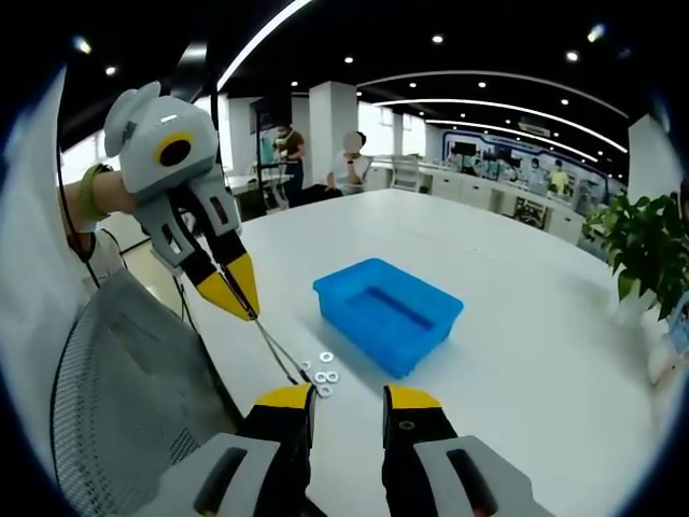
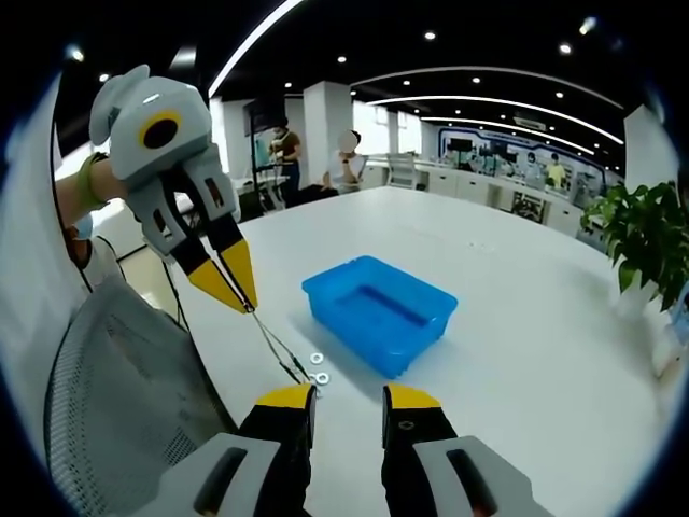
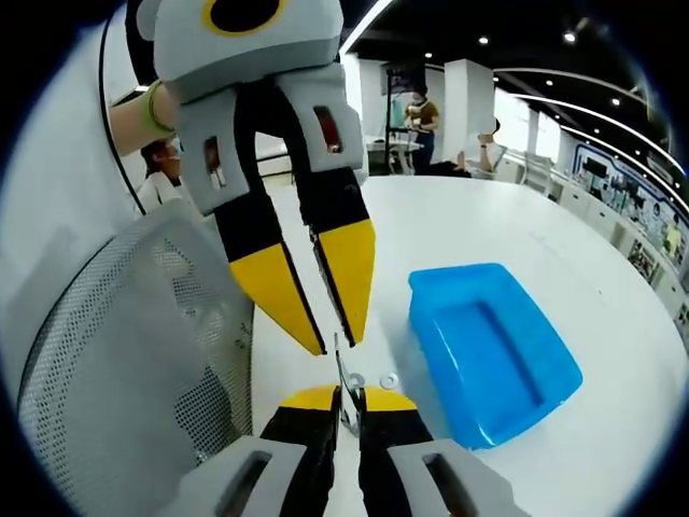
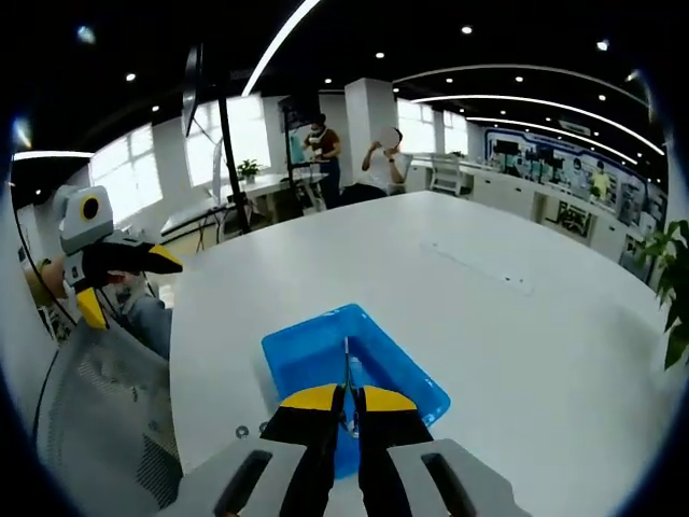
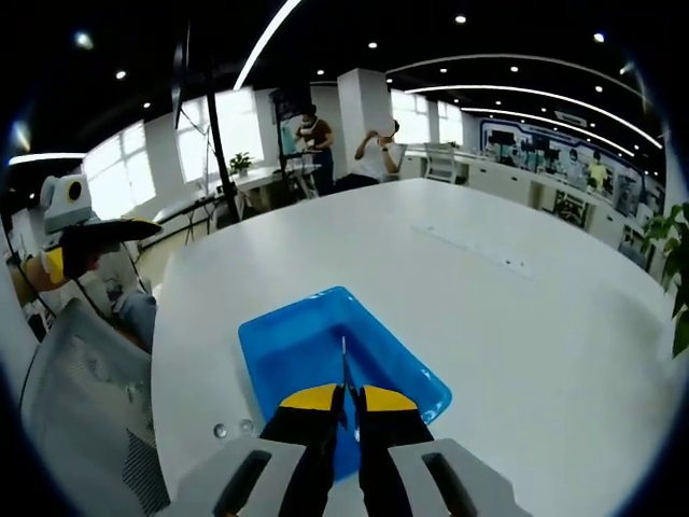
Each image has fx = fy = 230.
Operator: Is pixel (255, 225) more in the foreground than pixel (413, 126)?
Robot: yes
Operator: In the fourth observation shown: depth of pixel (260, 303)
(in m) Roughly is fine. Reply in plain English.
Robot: The camera is separated from pixel (260, 303) by 0.38 meters.
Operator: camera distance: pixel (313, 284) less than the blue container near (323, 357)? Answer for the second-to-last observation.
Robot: no
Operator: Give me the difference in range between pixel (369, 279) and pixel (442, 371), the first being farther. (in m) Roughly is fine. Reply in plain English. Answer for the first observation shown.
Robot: The depth of pixel (369, 279) exceeds that of pixel (442, 371) by 0.14 meters.
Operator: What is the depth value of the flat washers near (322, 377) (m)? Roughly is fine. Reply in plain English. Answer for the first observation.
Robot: In camera coordinates, the flat washers near (322, 377) has a depth of 0.23 meters.
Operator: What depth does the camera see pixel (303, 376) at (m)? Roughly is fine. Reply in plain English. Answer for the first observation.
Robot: Relative to the camera, pixel (303, 376) sits at a depth of 0.23 meters.
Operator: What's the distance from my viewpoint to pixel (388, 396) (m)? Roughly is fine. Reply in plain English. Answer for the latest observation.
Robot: Pixel (388, 396) appears at a camera distance of 0.09 meters.
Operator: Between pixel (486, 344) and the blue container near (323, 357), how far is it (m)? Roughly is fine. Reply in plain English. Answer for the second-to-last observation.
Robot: The 3D distance between the blue container near (323, 357) and pixel (486, 344) comes to 0.22 meters.
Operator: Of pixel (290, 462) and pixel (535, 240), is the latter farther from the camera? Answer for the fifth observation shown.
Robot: yes
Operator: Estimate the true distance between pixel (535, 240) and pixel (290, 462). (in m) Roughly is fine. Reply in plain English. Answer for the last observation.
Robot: The distance from pixel (535, 240) to pixel (290, 462) is 0.63 meters.
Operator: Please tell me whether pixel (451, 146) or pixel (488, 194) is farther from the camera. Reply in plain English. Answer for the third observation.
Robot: From the camera's viewpoint, the farther of pixel (451, 146) and pixel (488, 194) is pixel (451, 146).
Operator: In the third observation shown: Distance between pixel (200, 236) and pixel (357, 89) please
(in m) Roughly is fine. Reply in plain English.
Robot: Measured point to point, pixel (200, 236) and pixel (357, 89) are 4.51 meters apart.
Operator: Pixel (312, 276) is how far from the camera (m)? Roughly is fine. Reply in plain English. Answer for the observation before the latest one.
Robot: The depth of pixel (312, 276) is 0.44 meters.
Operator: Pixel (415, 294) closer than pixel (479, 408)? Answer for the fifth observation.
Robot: no
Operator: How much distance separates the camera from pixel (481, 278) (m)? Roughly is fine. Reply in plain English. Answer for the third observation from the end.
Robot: The camera sees pixel (481, 278) at a depth of 0.22 meters.
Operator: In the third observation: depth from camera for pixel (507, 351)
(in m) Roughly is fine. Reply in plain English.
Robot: In camera coordinates, pixel (507, 351) has a depth of 0.18 meters.
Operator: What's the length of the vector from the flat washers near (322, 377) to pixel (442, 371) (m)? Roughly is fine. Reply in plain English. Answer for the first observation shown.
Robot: The vector from the flat washers near (322, 377) to pixel (442, 371) has a length of 0.14 meters.
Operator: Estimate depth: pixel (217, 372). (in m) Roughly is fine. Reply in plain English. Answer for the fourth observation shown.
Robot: From where the picture was taken, pixel (217, 372) is about 0.25 meters away.
